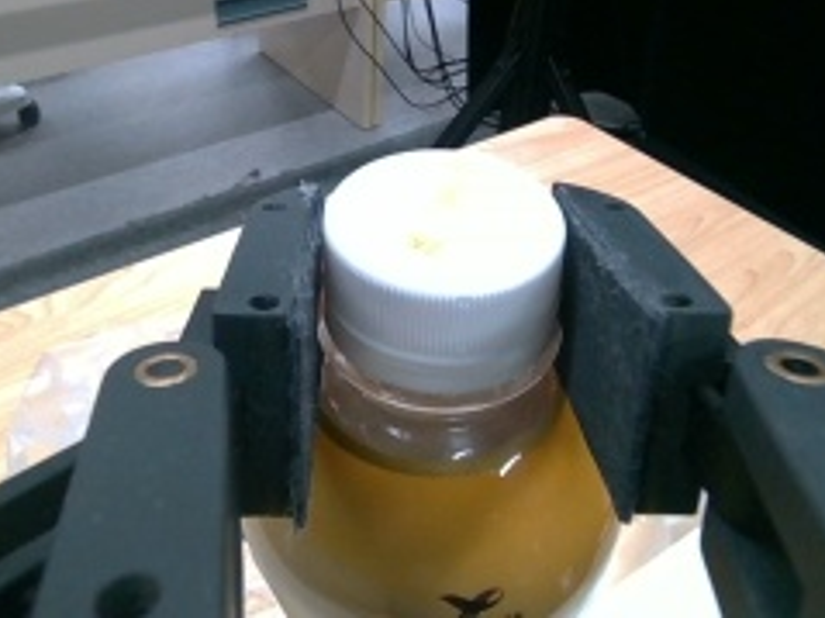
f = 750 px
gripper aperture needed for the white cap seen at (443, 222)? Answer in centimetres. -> approximately 3 centimetres
